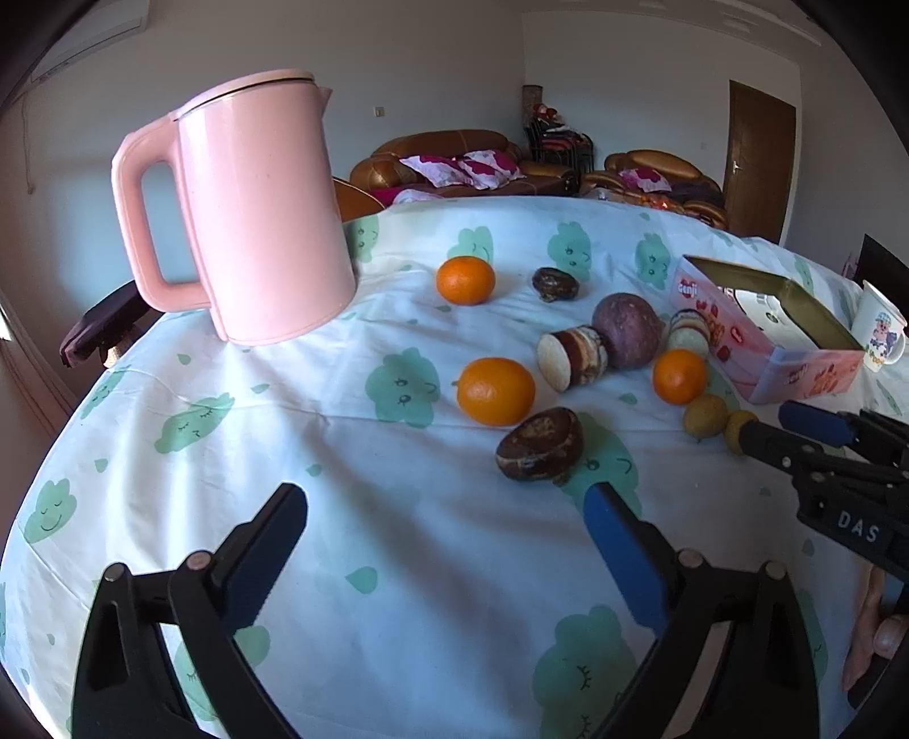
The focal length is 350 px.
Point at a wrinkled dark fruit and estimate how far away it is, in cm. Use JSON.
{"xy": [544, 447], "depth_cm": 13.7}
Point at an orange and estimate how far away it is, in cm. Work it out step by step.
Pixel: (497, 391)
Edge pixels: (457, 391), (534, 391)
Apparent size = 534 − 457 = 77 px
Actual size ≈ 3.9 cm
Distance = focal length × actual size ÷ apparent size = 350 × 3.9 ÷ 77 = 17.7 cm
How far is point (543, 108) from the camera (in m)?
3.041
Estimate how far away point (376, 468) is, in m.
0.166
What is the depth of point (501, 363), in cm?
17.3
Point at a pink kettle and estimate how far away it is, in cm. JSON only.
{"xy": [244, 152], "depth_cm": 16.5}
